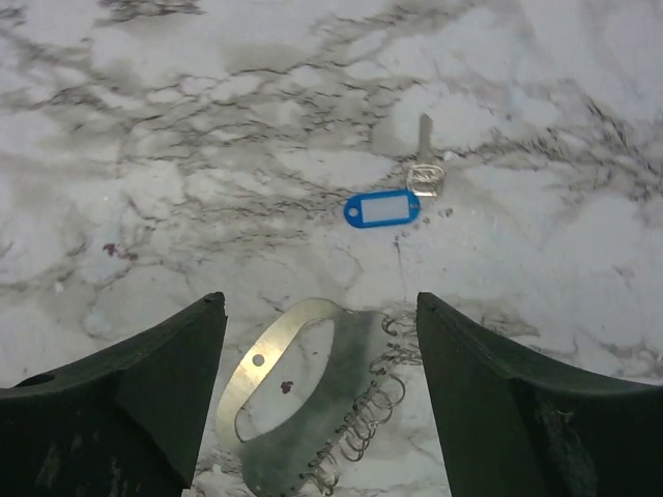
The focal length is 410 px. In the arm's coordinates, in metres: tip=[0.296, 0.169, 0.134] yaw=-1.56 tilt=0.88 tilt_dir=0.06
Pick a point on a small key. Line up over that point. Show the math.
Small key: pixel (425, 180)
Going straight down, the gripper lands at: (337, 282)
Error right in the picture ≈ 0.058 m
Error up in the picture ≈ 0.065 m
Picture right, in the arm's axes = (cos(yaw), sin(yaw)) = (cos(-1.56), sin(-1.56)) = (0.011, -1.000)
Picture up, in the arm's axes = (-sin(yaw), cos(yaw)) = (1.000, 0.011)
Move = error right · picture right + error up · picture up = 0.058 · (0.011, -1.000) + 0.065 · (1.000, 0.011) = (0.066, -0.057) m
Target = tip + move = (0.296, 0.169) + (0.066, -0.057) = (0.362, 0.112) m
Distance to move = √(0.066² + (-0.057)²) = 0.087 m
Lined up before moving (within 0.02 m)? 0.087 ≥ 0.02, so no
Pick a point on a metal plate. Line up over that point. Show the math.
Metal plate: pixel (277, 456)
Going straight down, the gripper lands at: (337, 282)
Error right in the picture ≈ -0.043 m
Error up in the picture ≈ -0.118 m
Picture right, in the arm's axes = (cos(yaw), sin(yaw)) = (cos(-1.56), sin(-1.56)) = (0.011, -1.000)
Picture up, in the arm's axes = (-sin(yaw), cos(yaw)) = (1.000, 0.011)
Move = error right · picture right + error up · picture up = -0.043 · (0.011, -1.000) + (-0.118) · (1.000, 0.011) = (-0.118, 0.042) m
Target = tip + move = (0.296, 0.169) + (-0.118, 0.042) = (0.178, 0.211) m
Distance to move = √((-0.118)² + 0.042²) = 0.125 m
Lined up before moving (within 0.02 m)? 0.125 ≥ 0.02, so no
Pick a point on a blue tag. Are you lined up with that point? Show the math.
Blue tag: pixel (390, 207)
Going straight down, the gripper lands at: (337, 282)
Error right in the picture ≈ 0.035 m
Error up in the picture ≈ 0.049 m
Picture right, in the arm's axes = (cos(yaw), sin(yaw)) = (cos(-1.56), sin(-1.56)) = (0.011, -1.000)
Picture up, in the arm's axes = (-sin(yaw), cos(yaw)) = (1.000, 0.011)
Move = error right · picture right + error up · picture up = 0.035 · (0.011, -1.000) + 0.049 · (1.000, 0.011) = (0.049, -0.034) m
Target = tip + move = (0.296, 0.169) + (0.049, -0.034) = (0.345, 0.135) m
Distance to move = √(0.049² + (-0.034)²) = 0.060 m
Lined up (within 0.02 m)? 0.060 ≥ 0.02, so no
